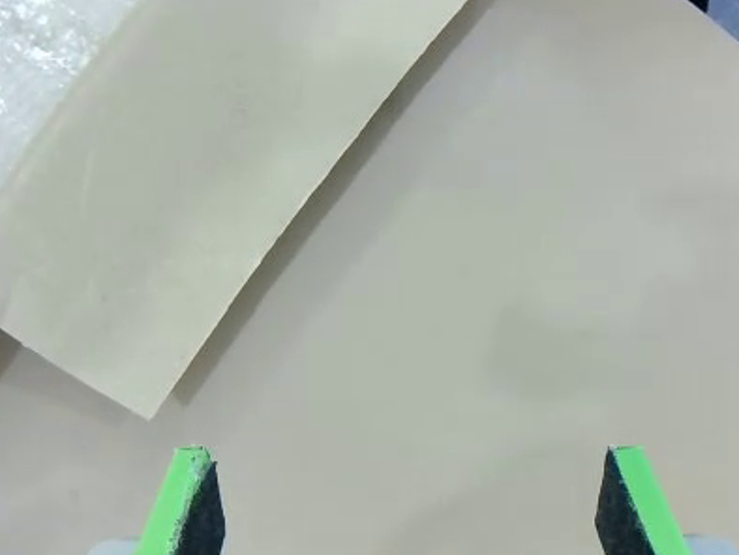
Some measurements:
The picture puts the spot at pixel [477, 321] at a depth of 14.4 inches.
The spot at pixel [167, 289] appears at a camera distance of 12.9 inches.
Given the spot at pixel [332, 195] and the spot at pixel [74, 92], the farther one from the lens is the spot at pixel [332, 195].
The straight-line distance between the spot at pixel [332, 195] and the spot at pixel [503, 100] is 4.5 inches.
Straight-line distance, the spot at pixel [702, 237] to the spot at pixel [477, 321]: 5.8 inches.
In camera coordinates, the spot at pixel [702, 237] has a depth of 14.6 inches.
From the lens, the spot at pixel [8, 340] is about 14.4 inches away.
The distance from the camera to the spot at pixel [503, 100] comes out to 15.0 inches.
